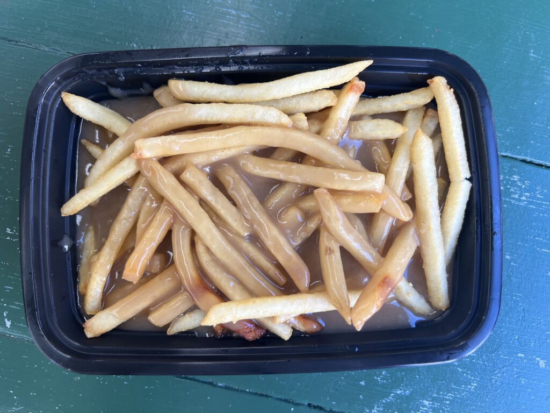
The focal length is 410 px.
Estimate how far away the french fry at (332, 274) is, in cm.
19.9
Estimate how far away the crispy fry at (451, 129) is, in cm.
20.0
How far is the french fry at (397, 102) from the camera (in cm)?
20.5
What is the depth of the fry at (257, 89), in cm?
19.9
